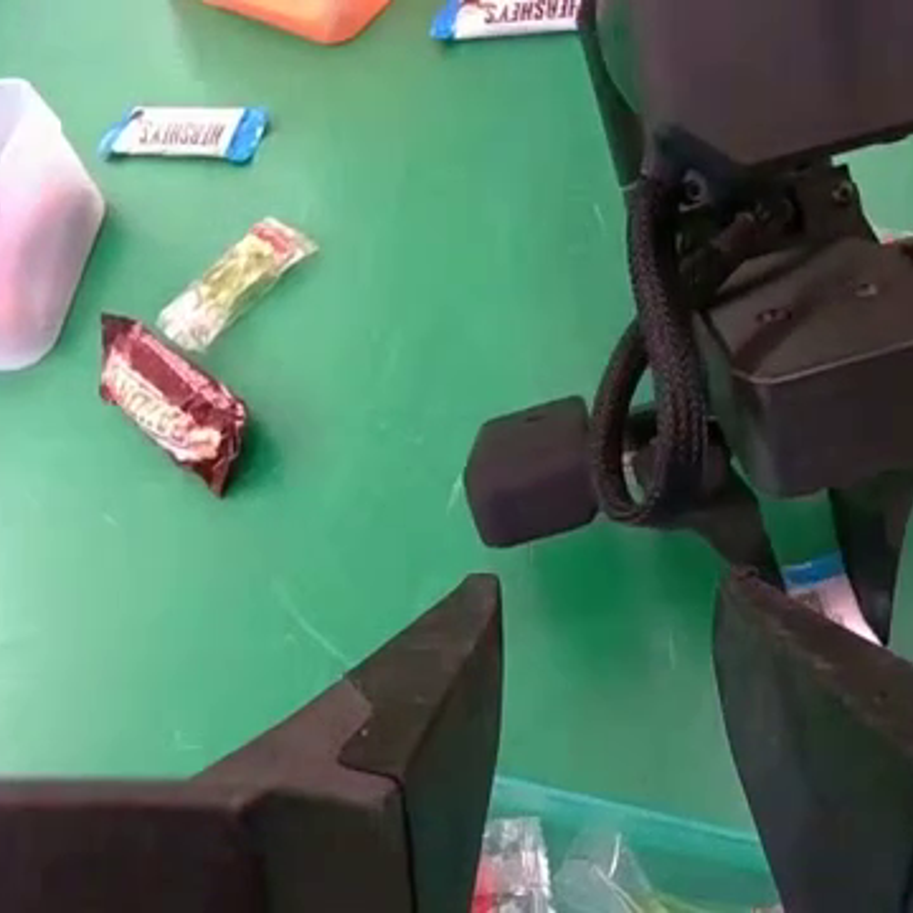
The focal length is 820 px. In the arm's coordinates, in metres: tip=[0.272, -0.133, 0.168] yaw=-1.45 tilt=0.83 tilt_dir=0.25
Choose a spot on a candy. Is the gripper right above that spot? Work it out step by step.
Candy: pixel (181, 407)
Going straight down, the gripper lands at: (644, 771)
Error right in the image ≈ -0.178 m
Error up in the image ≈ 0.142 m
Image right, in the arm's axes = (cos(yaw), sin(yaw)) = (cos(-1.45), sin(-1.45)) = (0.121, -0.993)
Image up, in the arm's axes = (-sin(yaw), cos(yaw)) = (0.993, 0.121)
Move = error right × image right + error up × image up = -0.178 × (0.121, -0.993) + 0.142 × (0.993, 0.121) = (0.119, 0.194) m
New position = tip + move = (0.272, -0.133) + (0.119, 0.194) = (0.391, 0.061) m
Distance to move = √(0.119² + 0.194²) = 0.228 m
Lined up (within 0.02 m)? 0.228 ≥ 0.02, so no
